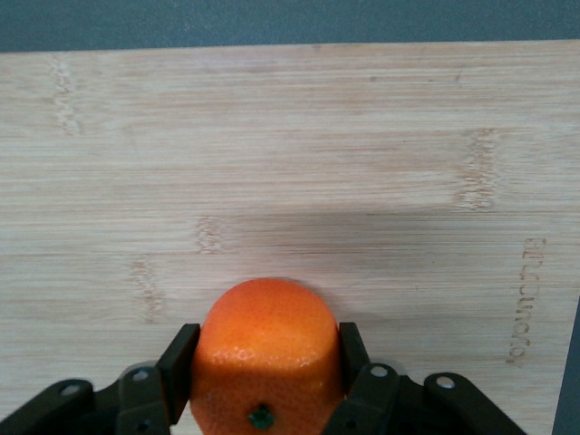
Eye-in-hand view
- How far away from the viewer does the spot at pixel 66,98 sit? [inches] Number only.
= 6.0
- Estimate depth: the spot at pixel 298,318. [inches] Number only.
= 5.4
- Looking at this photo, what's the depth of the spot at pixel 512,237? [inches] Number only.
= 6.4
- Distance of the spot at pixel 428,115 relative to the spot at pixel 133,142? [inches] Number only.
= 5.1
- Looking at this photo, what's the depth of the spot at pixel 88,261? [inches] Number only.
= 6.8
